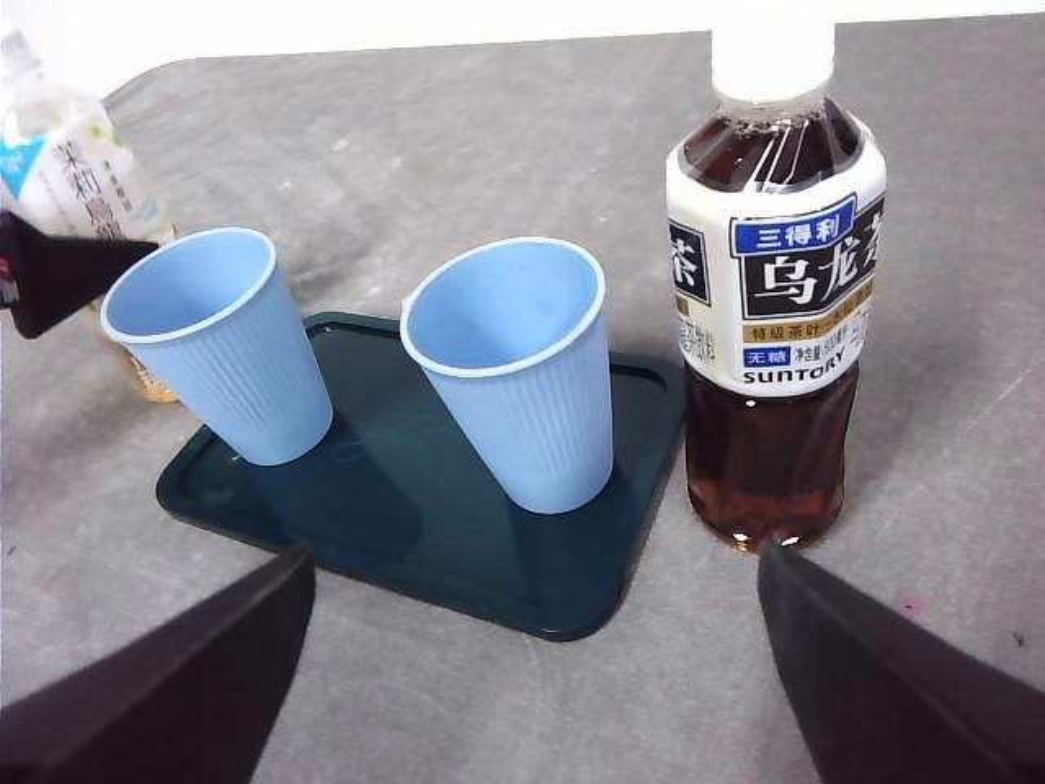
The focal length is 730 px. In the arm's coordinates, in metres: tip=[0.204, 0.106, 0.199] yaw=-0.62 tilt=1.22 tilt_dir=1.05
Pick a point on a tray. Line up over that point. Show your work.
Tray: at (409, 539)
Spot straight below the gripper: below the image
Offset right in the image ≈ -0.105 m
Offset up in the image ≈ 0.140 m
Image right, in the arm's axes = (cos(yaw), sin(yaw)) = (cos(-0.62), sin(-0.62)) = (0.814, -0.581)
Image up, in the arm's axes = (-sin(yaw), cos(yaw)) = (0.581, 0.814)
Move = offset right × image right + offset up × image up = -0.105 × (0.814, -0.581) + 0.140 × (0.581, 0.814) = (-0.004, 0.175) m
New position = tip + move = (0.204, 0.106) + (-0.004, 0.175) = (0.200, 0.281) m
Distance to move = √((-0.004)² + 0.175²) = 0.175 m
Lined up already (within 0.02 m)? 0.175 ≥ 0.02, so no
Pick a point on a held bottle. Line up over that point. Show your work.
Held bottle: at (66, 155)
Spot straight below the gripper: below the image
Offset right in the image ≈ -0.227 m
Offset up in the image ≈ 0.262 m
Image right, in the arm's axes = (cos(yaw), sin(yaw)) = (cos(-0.62), sin(-0.62)) = (0.814, -0.581)
Image up, in the arm's axes = (-sin(yaw), cos(yaw)) = (0.581, 0.814)
Move = offset right × image right + offset up × image up = -0.227 × (0.814, -0.581) + 0.262 × (0.581, 0.814) = (-0.033, 0.345) m
New position = tip + move = (0.204, 0.106) + (-0.033, 0.345) = (0.171, 0.451) m
Distance to move = √((-0.033)² + 0.345²) = 0.347 m
Lined up already (within 0.02 m)? 0.347 ≥ 0.02, so no
